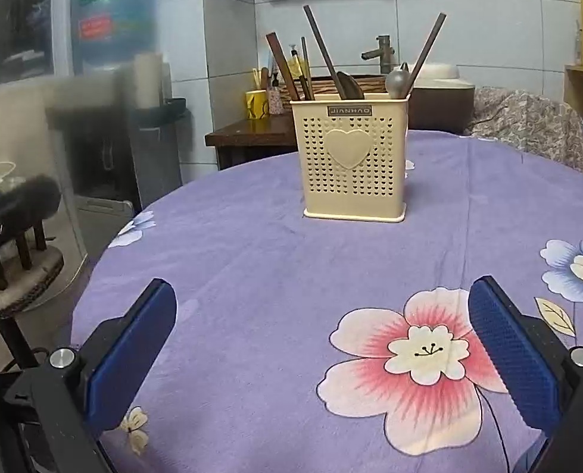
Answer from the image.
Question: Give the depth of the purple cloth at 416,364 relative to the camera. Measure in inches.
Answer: 9.7in

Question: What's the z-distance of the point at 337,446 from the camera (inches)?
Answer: 7.7in

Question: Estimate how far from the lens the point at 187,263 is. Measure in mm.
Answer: 403mm

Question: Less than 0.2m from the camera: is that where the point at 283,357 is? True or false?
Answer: false

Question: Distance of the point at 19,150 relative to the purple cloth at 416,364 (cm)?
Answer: 124.1cm

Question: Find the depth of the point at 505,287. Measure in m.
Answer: 0.302m

